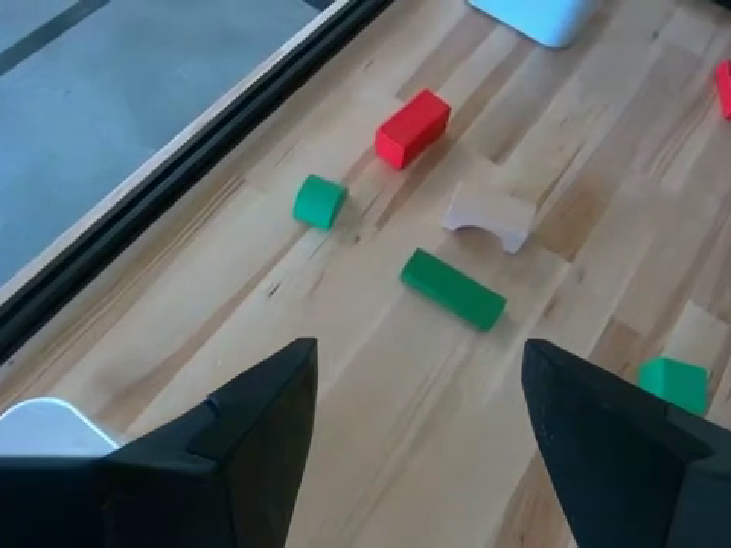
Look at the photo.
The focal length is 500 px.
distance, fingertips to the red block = 12.4in
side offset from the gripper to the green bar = right: 1.4in
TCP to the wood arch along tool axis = 10.2in
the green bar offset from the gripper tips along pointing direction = 9.3in
